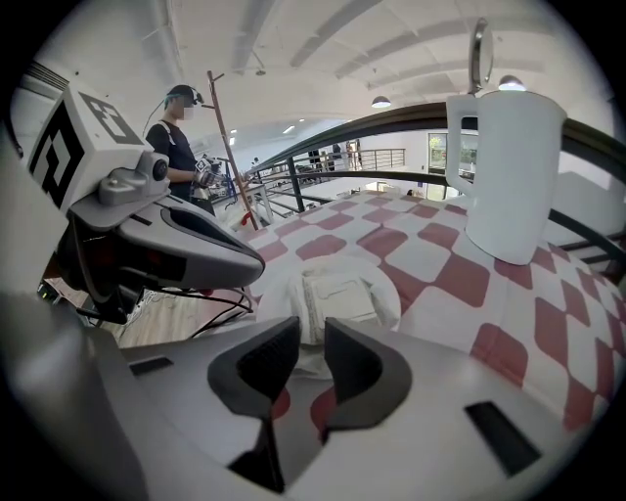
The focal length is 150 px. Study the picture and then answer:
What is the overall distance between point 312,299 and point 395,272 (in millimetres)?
117

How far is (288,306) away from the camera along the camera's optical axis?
14.0cm

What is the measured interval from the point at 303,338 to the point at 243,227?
1057 mm

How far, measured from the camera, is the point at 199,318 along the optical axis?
16.1cm

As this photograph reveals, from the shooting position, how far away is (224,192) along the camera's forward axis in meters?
1.609

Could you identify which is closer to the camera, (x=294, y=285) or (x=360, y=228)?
(x=294, y=285)

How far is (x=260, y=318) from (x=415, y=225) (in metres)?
0.303

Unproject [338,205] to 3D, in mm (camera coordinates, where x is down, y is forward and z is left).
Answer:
(-120, 429, -73)

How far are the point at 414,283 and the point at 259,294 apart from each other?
20.1 centimetres

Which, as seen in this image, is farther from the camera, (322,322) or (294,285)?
(294,285)

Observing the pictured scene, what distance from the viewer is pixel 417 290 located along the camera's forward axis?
14.4 centimetres

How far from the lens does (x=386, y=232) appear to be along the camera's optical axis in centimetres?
25.4

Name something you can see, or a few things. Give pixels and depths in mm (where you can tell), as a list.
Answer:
- white kettle (509, 176)
- square tea bag (337, 299): 122 mm
- small white plate (388, 295): 133 mm

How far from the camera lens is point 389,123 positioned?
0.384 m

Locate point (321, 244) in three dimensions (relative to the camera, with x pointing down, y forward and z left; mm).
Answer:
(-3, 265, -12)

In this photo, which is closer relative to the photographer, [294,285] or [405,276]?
[294,285]

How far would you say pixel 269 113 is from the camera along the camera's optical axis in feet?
9.742

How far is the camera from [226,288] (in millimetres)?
98
